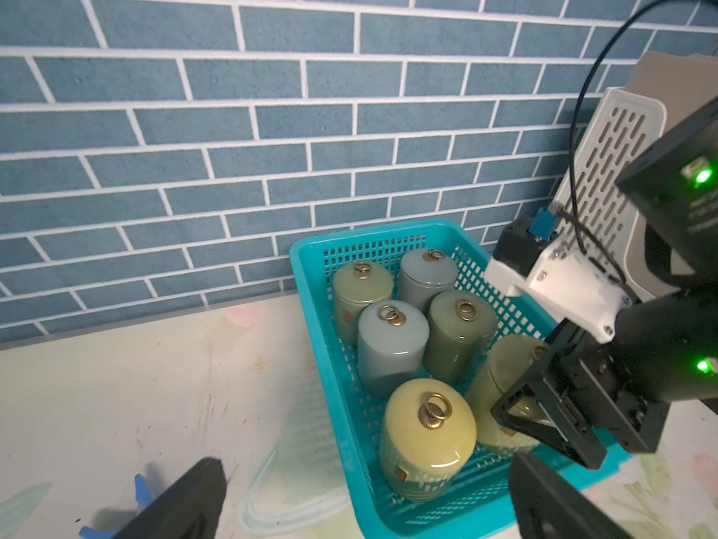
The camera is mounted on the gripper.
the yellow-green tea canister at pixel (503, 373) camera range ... 25 cm
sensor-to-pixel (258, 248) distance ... 48 cm
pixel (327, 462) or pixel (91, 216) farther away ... pixel (91, 216)
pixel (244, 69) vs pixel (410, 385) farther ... pixel (244, 69)
